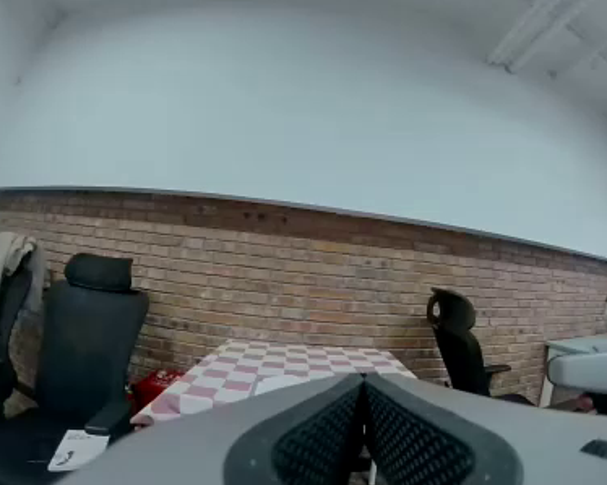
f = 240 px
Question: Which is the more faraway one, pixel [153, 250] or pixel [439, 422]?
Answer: Pixel [153, 250]

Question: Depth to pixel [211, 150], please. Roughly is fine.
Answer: ~1.18 m

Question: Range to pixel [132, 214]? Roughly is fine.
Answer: ~1.29 m

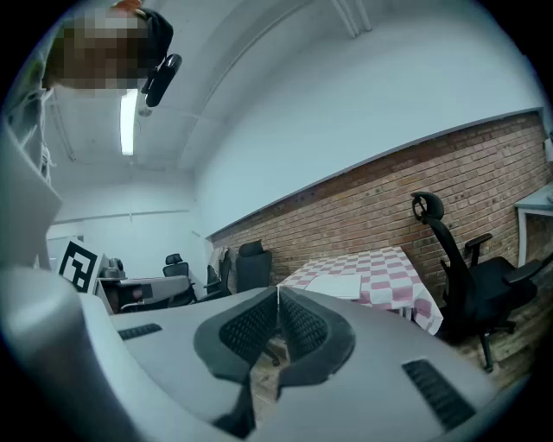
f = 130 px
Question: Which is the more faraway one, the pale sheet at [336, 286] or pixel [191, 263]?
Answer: Pixel [191, 263]

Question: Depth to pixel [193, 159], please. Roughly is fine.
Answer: ~2.50 m

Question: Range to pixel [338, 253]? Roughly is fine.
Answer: ~1.09 m

